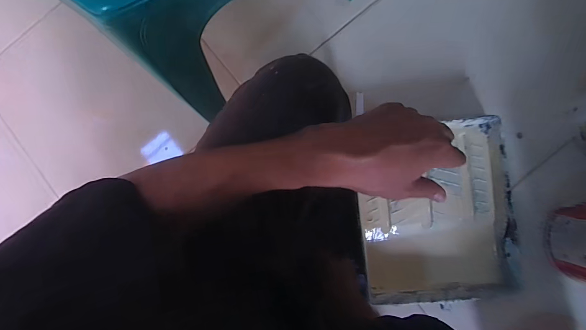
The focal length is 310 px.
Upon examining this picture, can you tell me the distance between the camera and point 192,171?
0.912ft

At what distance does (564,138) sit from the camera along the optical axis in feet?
2.352

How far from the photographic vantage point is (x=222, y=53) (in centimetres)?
68.8

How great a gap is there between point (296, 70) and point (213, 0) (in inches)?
4.48

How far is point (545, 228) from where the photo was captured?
59.9cm

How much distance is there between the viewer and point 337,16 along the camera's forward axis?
66.7cm

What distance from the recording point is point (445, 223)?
598 mm

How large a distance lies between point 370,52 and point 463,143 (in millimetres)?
372

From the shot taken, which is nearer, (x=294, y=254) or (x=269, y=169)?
(x=269, y=169)

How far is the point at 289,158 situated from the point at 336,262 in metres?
0.351

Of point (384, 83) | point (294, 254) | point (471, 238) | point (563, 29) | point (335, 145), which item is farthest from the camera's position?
point (384, 83)

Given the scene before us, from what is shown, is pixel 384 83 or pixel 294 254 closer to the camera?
pixel 294 254

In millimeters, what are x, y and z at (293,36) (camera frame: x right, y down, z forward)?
(1, -270, 649)

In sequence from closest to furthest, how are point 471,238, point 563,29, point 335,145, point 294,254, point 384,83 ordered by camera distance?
1. point 335,145
2. point 294,254
3. point 471,238
4. point 563,29
5. point 384,83

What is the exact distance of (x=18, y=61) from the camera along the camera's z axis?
73.5 centimetres

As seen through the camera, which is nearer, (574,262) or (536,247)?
(574,262)

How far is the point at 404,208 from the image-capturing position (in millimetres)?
608

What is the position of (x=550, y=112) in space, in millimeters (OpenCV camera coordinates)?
(637, -131, 763)

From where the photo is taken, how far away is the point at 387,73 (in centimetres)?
83.4

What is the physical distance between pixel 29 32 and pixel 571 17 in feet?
3.941

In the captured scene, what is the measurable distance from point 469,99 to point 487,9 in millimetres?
430

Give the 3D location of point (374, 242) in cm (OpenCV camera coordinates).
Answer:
(16.4, 15.7, 62.3)

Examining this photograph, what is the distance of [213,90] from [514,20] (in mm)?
839
